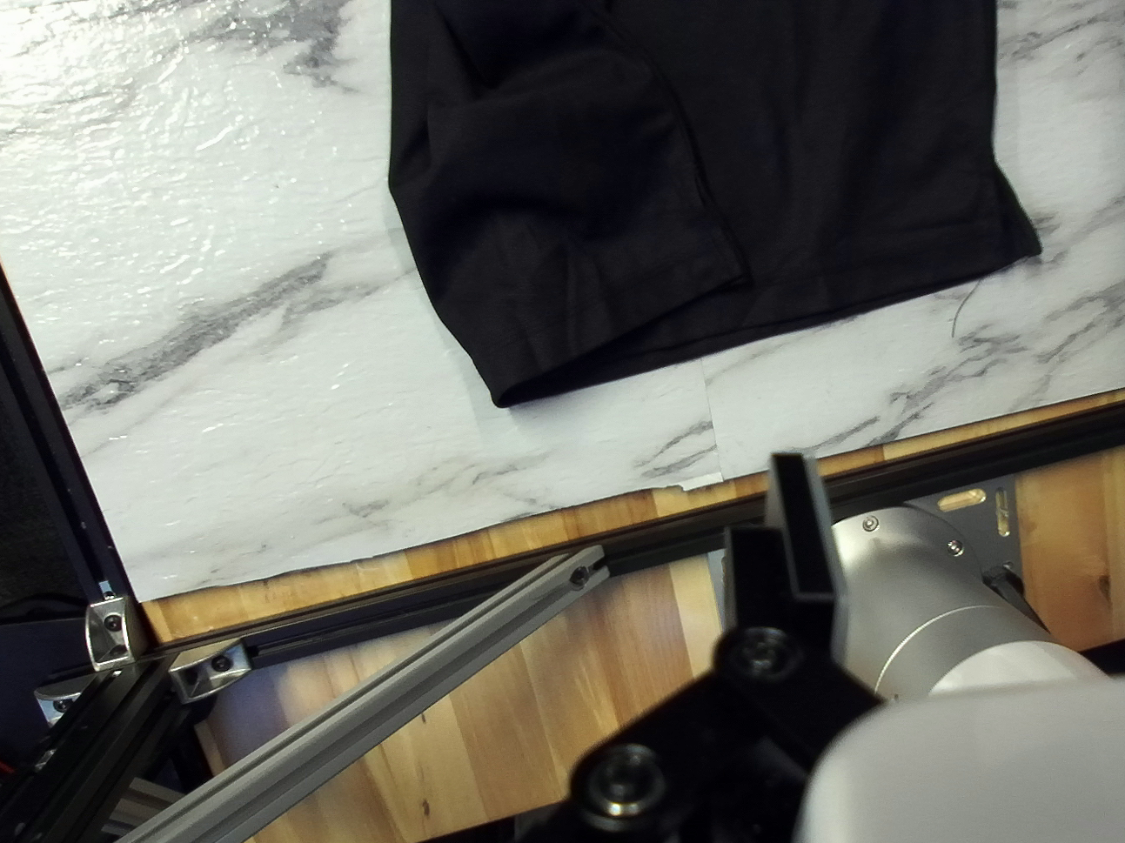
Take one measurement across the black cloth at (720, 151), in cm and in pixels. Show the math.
Physical size ≈ 30.2 cm
Edge pixels: (400, 212), (993, 100)
Size in the image = √((993 − 400)² + (212 − 100)²) = 603 px
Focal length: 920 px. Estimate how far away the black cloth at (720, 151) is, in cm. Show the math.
Distance from the camera = focal length × physical size ÷ size in the image = 920 × 30.2 ÷ 603 = 46.1 cm
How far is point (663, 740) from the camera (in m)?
0.101
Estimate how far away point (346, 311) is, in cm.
44.4
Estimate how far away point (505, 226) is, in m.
0.444
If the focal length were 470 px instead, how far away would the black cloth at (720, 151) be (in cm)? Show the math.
Distance from the camera = focal length × physical size ÷ size in the image = 470 × 30.2 ÷ 603 = 23.5 cm
